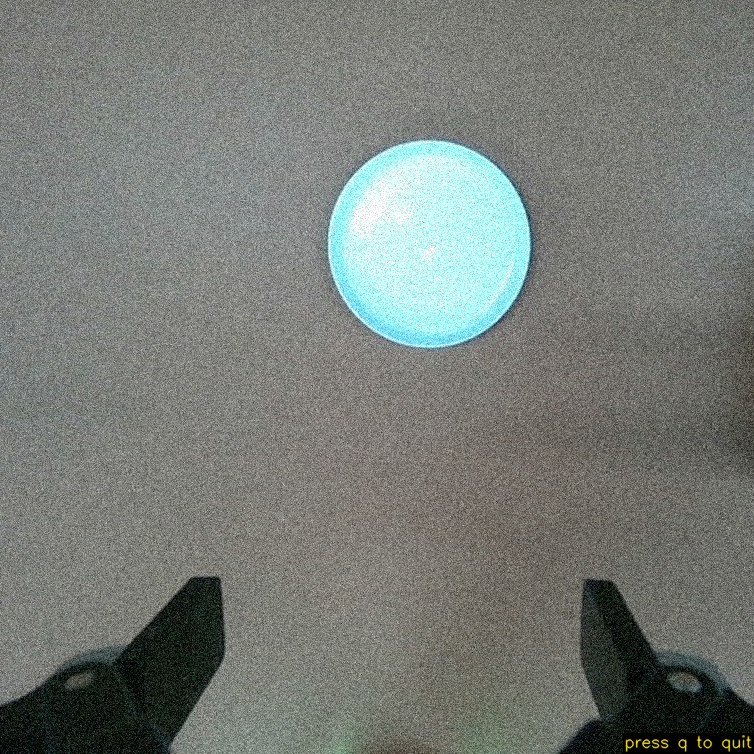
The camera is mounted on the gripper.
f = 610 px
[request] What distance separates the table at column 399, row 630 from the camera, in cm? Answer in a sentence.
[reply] Its depth is about 66.0 centimetres.
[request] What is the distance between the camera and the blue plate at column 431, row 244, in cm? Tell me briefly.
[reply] Roughly 56.6 centimetres from the viewpoint.
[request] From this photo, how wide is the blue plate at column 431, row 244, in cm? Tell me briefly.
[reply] The blue plate at column 431, row 244: about 18.7 centimetres.
